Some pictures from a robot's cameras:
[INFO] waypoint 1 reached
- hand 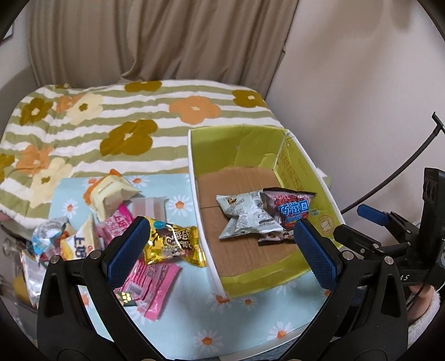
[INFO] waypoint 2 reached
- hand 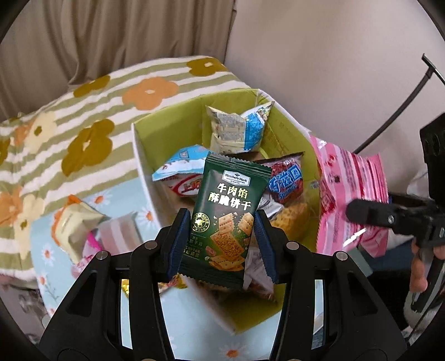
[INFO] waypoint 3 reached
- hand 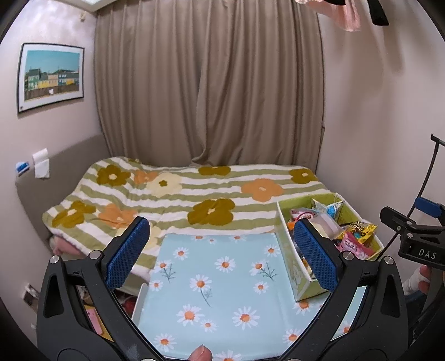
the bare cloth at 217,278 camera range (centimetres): 41.4
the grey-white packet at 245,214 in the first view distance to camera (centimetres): 29.9
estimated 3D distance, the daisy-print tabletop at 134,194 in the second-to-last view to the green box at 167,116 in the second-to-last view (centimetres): 16.8
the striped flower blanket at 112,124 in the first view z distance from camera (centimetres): 73.9
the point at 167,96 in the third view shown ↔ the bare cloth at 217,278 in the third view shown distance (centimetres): 146.9
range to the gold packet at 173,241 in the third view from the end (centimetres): 26.7
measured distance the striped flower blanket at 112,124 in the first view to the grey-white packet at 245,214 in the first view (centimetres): 82.5
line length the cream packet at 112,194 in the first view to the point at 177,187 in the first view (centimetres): 16.1
